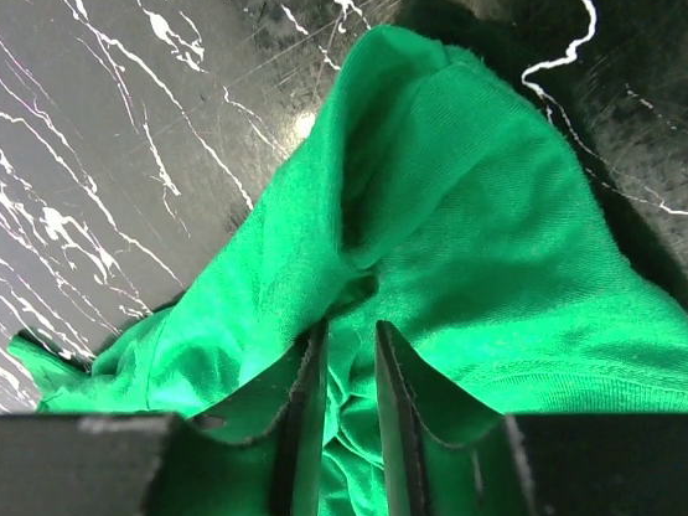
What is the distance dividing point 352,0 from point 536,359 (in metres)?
0.11

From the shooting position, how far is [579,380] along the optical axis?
0.13 meters

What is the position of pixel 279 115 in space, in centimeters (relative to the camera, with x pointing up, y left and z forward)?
(4.1, 1.9, 14.1)

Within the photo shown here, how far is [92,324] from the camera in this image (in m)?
0.29

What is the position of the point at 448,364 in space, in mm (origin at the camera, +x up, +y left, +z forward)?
(-34, -34, 155)

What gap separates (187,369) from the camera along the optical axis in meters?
0.20

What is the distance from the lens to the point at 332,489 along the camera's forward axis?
0.775 feet

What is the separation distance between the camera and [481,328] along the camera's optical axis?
13.7 cm

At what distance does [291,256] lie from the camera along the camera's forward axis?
13.7cm

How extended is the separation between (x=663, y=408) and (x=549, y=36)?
99mm

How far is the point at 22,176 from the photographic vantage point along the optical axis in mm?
222

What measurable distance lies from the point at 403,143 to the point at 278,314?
0.06 meters

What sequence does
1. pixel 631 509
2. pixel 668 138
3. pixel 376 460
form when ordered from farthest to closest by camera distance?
1. pixel 376 460
2. pixel 668 138
3. pixel 631 509

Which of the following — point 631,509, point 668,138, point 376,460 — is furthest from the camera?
point 376,460

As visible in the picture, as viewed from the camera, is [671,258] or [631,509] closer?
[631,509]

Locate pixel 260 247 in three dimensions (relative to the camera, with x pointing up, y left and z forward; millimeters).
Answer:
(3, 27, 158)

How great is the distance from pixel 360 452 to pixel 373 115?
14.3cm

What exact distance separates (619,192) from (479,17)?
5.2cm

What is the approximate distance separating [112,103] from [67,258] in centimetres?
11.8

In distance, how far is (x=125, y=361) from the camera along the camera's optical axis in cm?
24.1

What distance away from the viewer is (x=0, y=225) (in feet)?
0.85

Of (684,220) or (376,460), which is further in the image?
(376,460)

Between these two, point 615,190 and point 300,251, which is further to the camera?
point 300,251
